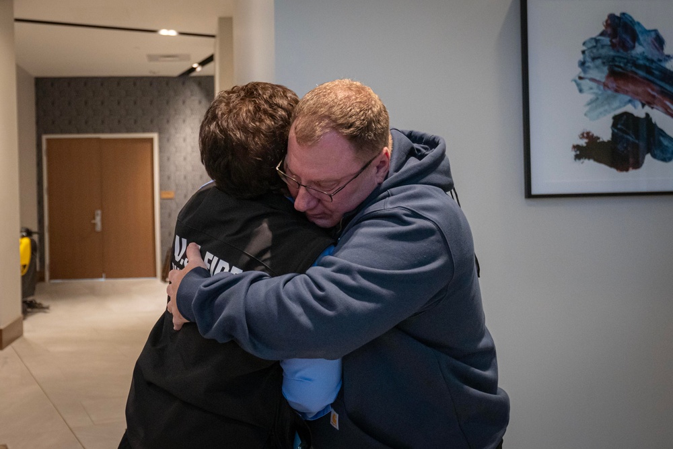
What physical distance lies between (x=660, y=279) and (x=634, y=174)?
413mm

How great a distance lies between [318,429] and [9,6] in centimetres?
544

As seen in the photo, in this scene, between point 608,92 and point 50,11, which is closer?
point 608,92

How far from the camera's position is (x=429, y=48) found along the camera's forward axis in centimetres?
208

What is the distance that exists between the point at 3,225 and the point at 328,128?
5012 millimetres

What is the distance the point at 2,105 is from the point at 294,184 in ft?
16.4

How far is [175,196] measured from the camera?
9.88 m

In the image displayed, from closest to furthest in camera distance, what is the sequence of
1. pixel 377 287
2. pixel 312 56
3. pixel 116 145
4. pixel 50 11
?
pixel 377 287 → pixel 312 56 → pixel 50 11 → pixel 116 145

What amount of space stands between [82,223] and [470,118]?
29.4ft

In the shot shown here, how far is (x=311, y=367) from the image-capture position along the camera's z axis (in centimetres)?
116

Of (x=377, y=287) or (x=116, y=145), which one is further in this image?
(x=116, y=145)

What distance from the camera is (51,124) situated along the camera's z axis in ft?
31.5

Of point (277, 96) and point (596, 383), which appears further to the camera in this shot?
point (596, 383)

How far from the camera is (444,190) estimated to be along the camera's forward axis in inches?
50.4

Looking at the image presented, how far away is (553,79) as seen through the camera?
6.92 ft

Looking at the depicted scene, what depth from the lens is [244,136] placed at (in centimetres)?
116

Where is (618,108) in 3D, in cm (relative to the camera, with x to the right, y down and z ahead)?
(102, -42, 211)

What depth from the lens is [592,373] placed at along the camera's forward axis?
221 cm

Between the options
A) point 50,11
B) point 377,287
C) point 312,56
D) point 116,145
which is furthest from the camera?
point 116,145

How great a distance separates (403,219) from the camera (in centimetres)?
111

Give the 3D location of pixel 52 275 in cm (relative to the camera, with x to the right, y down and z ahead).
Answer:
(-471, 85, 969)

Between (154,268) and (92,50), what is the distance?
370 centimetres

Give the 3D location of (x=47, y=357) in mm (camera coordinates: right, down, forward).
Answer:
(-2407, 1109, 4855)
